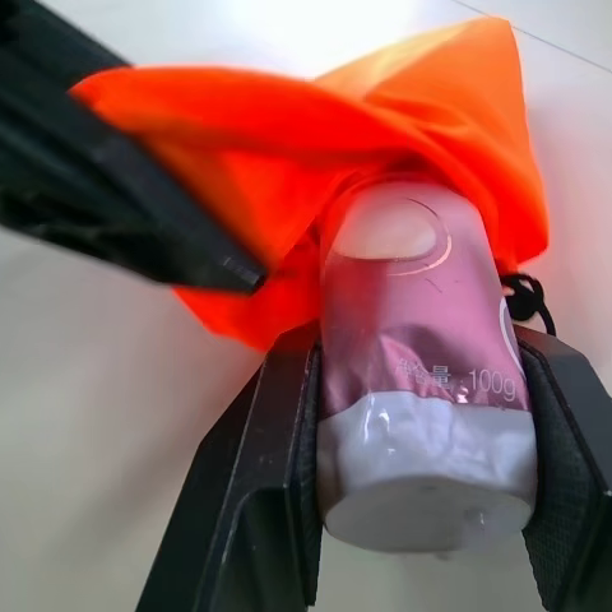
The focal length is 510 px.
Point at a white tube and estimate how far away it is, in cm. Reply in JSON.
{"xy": [417, 384], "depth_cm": 6.5}
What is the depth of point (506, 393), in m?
0.067
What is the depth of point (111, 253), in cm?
8.3
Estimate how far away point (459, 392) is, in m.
0.065
